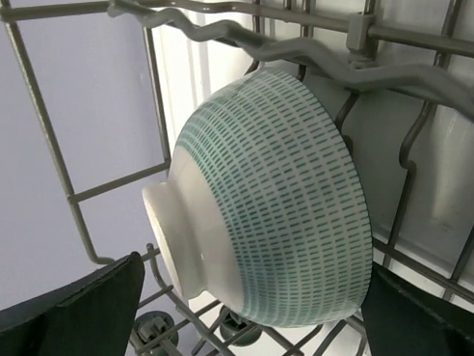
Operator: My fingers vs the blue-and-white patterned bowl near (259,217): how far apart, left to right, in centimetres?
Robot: right 0.4 centimetres
